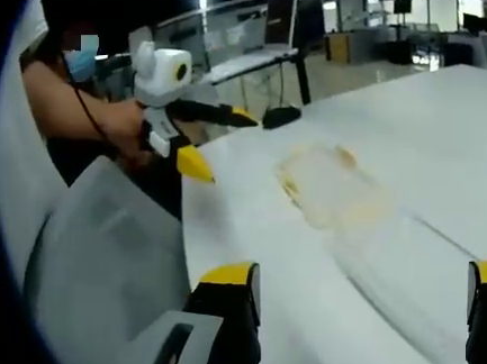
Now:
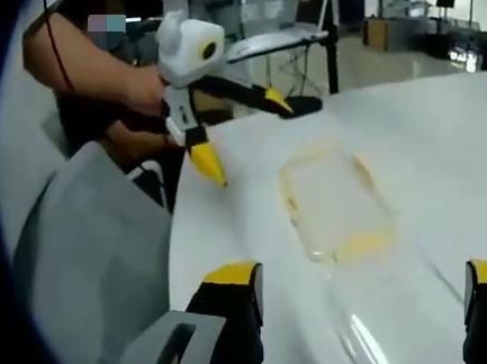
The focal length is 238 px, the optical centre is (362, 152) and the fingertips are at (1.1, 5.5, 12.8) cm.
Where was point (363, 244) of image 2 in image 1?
[358, 211]
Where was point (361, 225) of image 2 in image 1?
[354, 197]
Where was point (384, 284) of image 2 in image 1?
[381, 237]
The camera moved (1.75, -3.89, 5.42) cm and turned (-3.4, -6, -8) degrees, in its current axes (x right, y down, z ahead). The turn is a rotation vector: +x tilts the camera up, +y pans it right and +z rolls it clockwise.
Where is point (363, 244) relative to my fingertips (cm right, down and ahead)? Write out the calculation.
In image 1: (358, 211)
Lens distortion: too large to triangulate
Estimated depth ≈ 23.5 cm
Right of the camera ≈ 0.1 cm
Down from the camera ≈ 9.7 cm
Offset = (right, down, depth) - fingertips = (0.1, 9.7, 23.5) - (1.1, 5.5, 12.8) = (-1.0, 4.2, 10.7) cm
Between the fingers? no
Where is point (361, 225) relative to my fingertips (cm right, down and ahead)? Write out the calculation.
In image 1: (354, 197)
Lens distortion: small
With the camera's turn undone = (354, 197) rotated by (3.4, 6, 8) degrees = (374, 183)
Disparity in y = 183 - 225 = -42 px
Pixels from centre = 183 - 152 = 31 px
Depth = (focal length · move down - pixels from centre · move ahead) / disparity = (238 · (-3.89) - 31 · 5.42) / (-42) = (-925.82 - 168.02) / (-42) = -1093.84 / (-42) = 26.0 cm
Right of the camera ≈ -0.1 cm
Down from the camera ≈ 8.3 cm
Offset = (right, down, depth) - fingertips = (-0.1, 8.3, 26.0) - (1.1, 5.5, 12.8) = (-1.2, 2.8, 13.2) cm
Between the fingers? no
